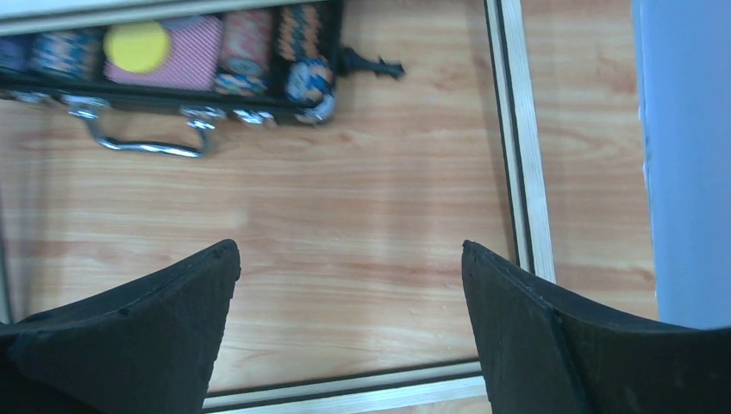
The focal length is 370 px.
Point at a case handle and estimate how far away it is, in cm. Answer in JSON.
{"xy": [84, 107], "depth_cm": 29.0}
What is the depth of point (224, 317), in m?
0.135
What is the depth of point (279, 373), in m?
0.295
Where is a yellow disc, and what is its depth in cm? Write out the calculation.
Position in the image: (138, 40)
Edges: (104, 47), (170, 47)
Apparent size = 170 - 104 = 66 px
True size: about 5.4 cm
Distance from the camera = focal length * true size / apparent size = 370 * 5.4 / 66 = 30.3 cm
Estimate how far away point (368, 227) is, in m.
0.311
